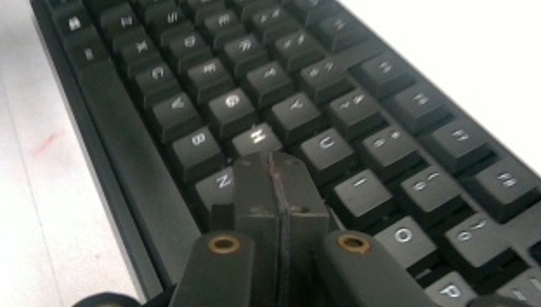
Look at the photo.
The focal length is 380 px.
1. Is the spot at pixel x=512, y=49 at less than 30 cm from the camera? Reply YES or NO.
YES.
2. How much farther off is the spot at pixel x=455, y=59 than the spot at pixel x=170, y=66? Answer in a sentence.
Along the optical axis, the spot at pixel x=455, y=59 lies beyond the spot at pixel x=170, y=66 by 2.9 cm.
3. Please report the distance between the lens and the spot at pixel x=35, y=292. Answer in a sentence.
The distance from the camera to the spot at pixel x=35, y=292 is 11.9 cm.
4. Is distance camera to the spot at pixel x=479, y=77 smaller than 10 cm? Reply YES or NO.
NO.
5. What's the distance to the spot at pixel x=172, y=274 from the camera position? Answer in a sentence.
From where the picture was taken, the spot at pixel x=172, y=274 is about 9.8 cm away.
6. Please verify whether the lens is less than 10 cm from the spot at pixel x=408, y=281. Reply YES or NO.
YES.
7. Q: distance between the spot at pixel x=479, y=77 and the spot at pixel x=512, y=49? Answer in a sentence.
The direct distance between the spot at pixel x=479, y=77 and the spot at pixel x=512, y=49 works out to 2.7 cm.
